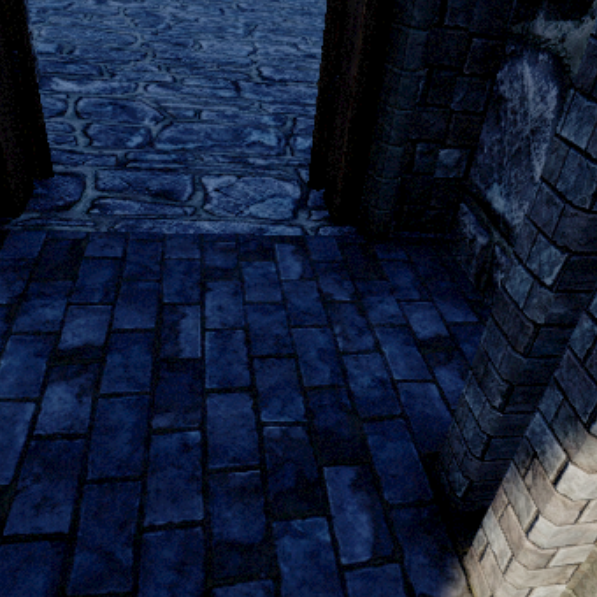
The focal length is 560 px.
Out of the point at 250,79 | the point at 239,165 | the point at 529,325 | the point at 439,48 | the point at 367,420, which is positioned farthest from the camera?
the point at 250,79

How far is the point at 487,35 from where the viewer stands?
274 centimetres

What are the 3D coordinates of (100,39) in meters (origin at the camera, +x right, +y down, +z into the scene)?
(-2.09, -2.77, 6.32)

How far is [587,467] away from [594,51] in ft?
2.82

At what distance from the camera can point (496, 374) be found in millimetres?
1514

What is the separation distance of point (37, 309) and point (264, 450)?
121cm

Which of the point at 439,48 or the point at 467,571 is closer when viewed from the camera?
the point at 467,571

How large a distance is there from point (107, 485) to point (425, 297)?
1.71 metres

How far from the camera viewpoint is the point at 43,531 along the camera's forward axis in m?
1.65

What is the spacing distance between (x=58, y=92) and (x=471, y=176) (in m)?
3.51

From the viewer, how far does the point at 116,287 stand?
2.65 metres

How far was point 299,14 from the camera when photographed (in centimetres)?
904

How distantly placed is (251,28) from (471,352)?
6644 millimetres

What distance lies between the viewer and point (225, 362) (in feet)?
7.51

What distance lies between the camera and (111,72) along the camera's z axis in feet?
17.6

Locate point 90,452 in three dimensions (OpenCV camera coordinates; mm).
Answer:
(-671, 506, 1885)

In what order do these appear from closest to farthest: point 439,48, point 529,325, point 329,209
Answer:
1. point 529,325
2. point 439,48
3. point 329,209

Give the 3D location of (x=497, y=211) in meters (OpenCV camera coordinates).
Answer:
(0.99, -0.42, 2.69)

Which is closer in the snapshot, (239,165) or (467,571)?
(467,571)

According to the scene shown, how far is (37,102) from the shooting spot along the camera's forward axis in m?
3.19

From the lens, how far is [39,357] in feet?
7.32

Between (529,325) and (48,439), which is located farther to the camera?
(48,439)

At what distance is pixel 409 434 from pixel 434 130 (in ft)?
5.69
